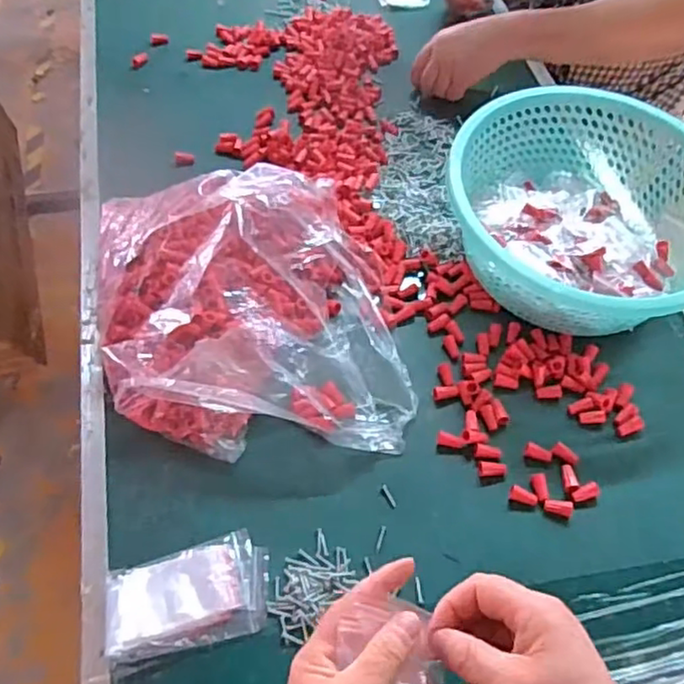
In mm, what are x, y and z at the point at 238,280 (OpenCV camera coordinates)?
(-100, -60, 639)

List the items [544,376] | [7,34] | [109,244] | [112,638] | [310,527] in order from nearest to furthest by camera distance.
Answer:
[112,638], [310,527], [544,376], [109,244], [7,34]

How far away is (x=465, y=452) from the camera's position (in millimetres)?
567

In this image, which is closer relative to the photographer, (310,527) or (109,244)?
(310,527)

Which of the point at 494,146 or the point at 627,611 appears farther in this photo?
the point at 494,146

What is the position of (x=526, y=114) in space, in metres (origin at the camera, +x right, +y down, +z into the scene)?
(0.190, -0.234, 0.670)

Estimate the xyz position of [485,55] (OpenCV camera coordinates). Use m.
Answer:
(0.177, -0.352, 0.799)

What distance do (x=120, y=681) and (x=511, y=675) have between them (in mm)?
293

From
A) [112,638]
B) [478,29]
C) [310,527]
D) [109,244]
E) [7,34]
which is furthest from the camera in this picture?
[7,34]

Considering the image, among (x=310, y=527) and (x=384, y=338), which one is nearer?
(x=310, y=527)

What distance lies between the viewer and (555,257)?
0.623 metres

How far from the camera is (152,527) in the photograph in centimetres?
54.5

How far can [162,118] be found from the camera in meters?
0.837

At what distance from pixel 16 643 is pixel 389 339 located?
3.297ft

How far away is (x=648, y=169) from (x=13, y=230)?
4.189 ft

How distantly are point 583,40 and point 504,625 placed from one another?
28.39 inches

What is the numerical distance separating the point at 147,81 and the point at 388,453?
24.12 inches

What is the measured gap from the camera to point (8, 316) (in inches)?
53.09

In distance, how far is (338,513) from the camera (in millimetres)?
541

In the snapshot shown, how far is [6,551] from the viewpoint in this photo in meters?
1.282

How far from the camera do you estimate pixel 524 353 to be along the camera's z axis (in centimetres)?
60.6

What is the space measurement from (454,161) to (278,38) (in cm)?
42.7

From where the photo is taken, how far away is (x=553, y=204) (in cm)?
67.6
